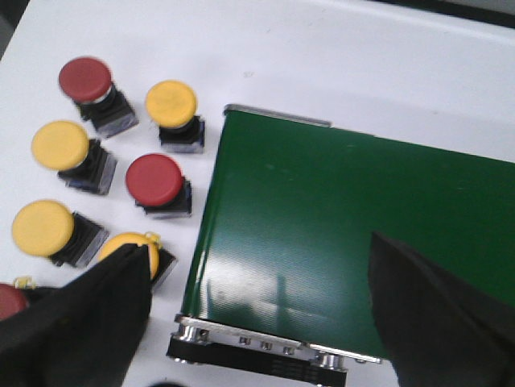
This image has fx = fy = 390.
If the yellow mushroom-head push button at (63, 148) were in the middle of the frame, which direction, left or right, would the camera turn to put the red button at (154, 176) there instead? right
For a person facing the camera, which one is on their left, the yellow mushroom-head push button at (63, 148) or the red button at (154, 176)? the red button
